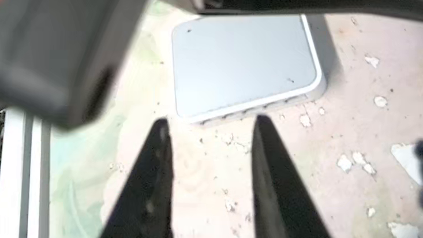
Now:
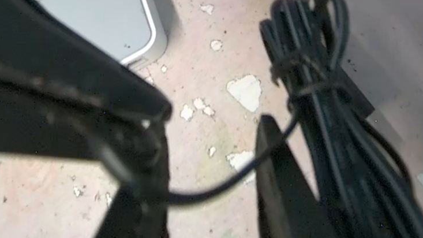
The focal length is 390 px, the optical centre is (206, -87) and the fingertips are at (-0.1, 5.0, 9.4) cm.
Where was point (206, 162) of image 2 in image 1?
[363, 221]
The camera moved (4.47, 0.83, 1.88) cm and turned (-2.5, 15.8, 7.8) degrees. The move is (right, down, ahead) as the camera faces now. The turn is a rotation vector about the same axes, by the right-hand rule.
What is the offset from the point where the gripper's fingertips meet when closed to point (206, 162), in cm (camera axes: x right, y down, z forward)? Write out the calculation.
In image 1: (363, 221)
Lens distortion: small
Without the rotation = (363, 221) rotated by (2.5, -15.8, -7.8) degrees = (279, 158)
Parallax in x = 279 - 206 = 73 px
Pixels from centre = 279 - 206 = 73 px
Depth = (focal length · move right - pixels from centre · move ahead) / parallax = (390 · 4.47 - 73 · 1.88) / 73 = (1743.3 - 137.24) / 73 = 1606.06 / 73 = 22.0 cm
Right of the camera ≈ 0.0 cm
Down from the camera ≈ 13.2 cm
Offset = (right, down, depth) - fingertips = (0.0, 13.2, 22.0) - (-0.1, 5.0, 9.4) = (0.1, 8.2, 12.6) cm
If I closed now, would that point be between the fingertips? no
